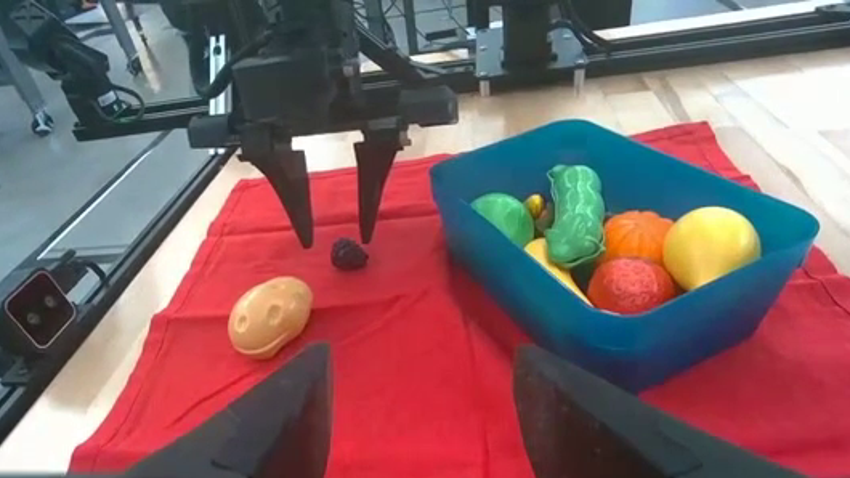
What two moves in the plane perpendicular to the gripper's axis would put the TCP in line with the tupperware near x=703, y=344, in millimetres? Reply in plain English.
To center the tupperware near x=703, y=344 on the tool axis, the gripper moves 148 millimetres to the right and 59 millimetres down.
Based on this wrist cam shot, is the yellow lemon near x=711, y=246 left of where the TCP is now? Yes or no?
No
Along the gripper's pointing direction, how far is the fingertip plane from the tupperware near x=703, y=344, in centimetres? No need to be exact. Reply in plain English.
The approach-axis offset between the TCP and the tupperware near x=703, y=344 is 13 centimetres.
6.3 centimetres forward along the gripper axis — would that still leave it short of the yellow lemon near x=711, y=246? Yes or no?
Yes
